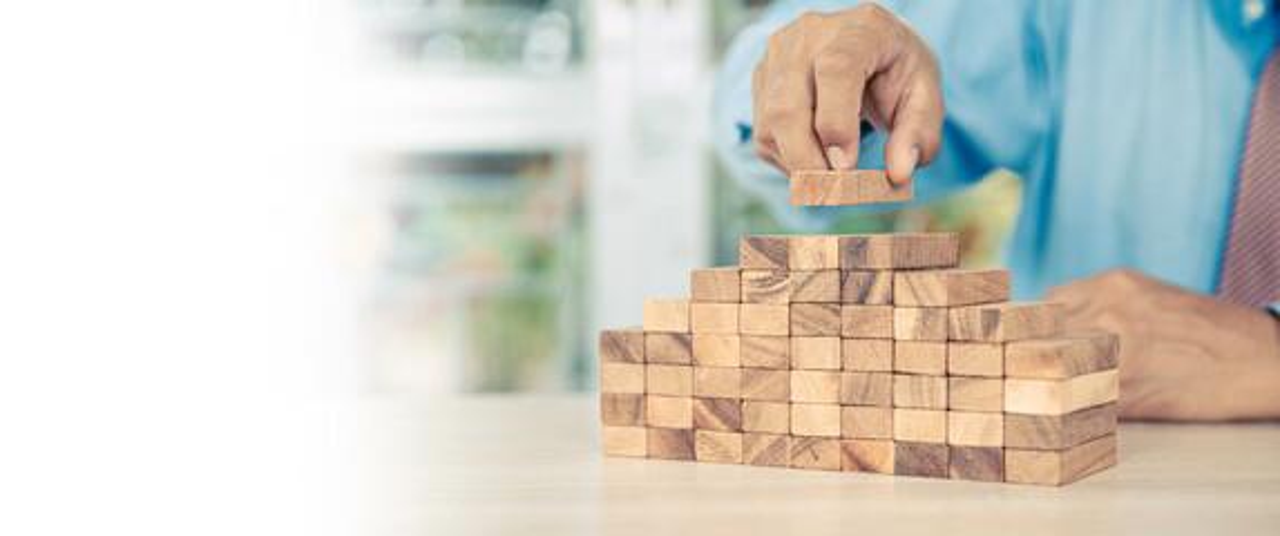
**Question:** Could a parallel gripper set to 50 millimetres close around the single wooden block located at (1008, 322)?
**Answer:** Yes.

**Question:** How far back from the lens is the wooden block tower? Reply in plain English.
**Answer:** The depth is 800 millimetres.

**Question:** The single wooden block located at (1008, 322) is how far from the camera? Reply in plain English.
**Answer:** Looks like 770 millimetres.

**Question:** Give me a length estimate for the wooden block tower. Reply in plain English.
**Answer:** Looks like 221 millimetres.

